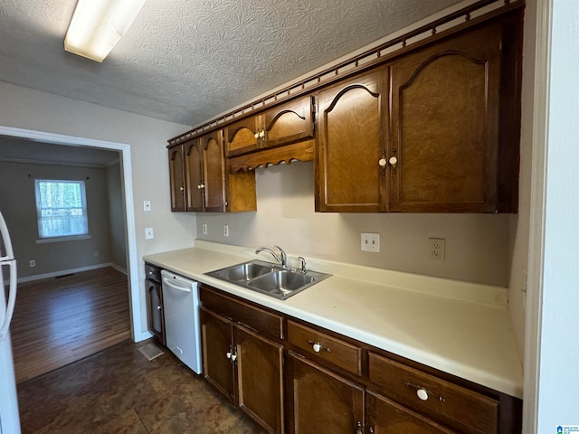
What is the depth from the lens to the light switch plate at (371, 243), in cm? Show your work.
Edges: (370, 233), (370, 252)
Physical span across the view: about 12.1 cm
Span in pixels = 252 - 233 = 19 px
Focal length: about 240 px
Depth = focal length * physical span / span in pixels = 240 * 12.1 / 19 = 152.8 cm
